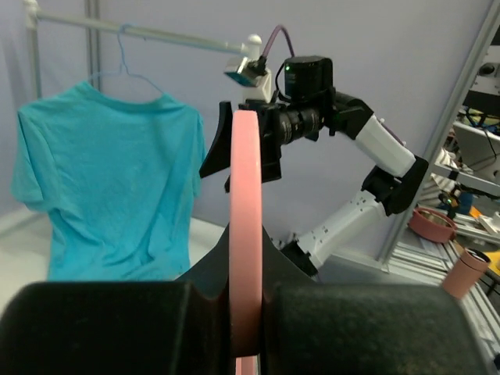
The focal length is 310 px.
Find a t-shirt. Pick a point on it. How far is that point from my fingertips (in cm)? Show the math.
Where the fingertips would meet: at (247, 230), depth ≈ 14.9 cm
T-shirt: at (110, 166), depth ≈ 71.4 cm
Ahead = object depth - fingertip depth = 71.4 - 14.9 = 56.5 cm
Right of the fingertips ≈ -32.9 cm
Down from the fingertips ≈ -7.7 cm
Distance = √(ahead² + right² + down²) = √(56.5² + (-32.9)² + (-7.7)²) = 65.8 cm
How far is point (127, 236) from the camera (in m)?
0.76
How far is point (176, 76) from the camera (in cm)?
90.4
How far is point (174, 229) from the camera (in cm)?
83.0
